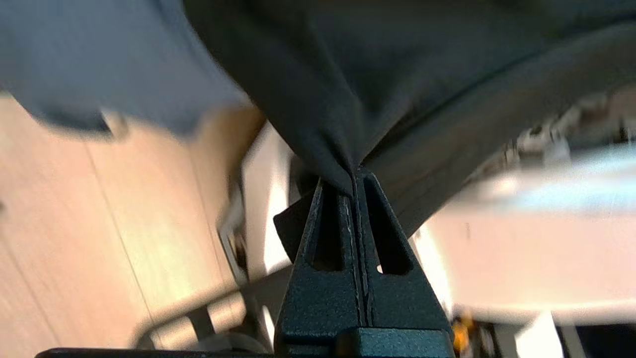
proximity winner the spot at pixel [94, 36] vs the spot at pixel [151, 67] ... The spot at pixel [94, 36]
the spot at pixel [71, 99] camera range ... 239 mm
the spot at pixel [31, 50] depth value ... 194 mm
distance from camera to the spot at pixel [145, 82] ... 240 mm
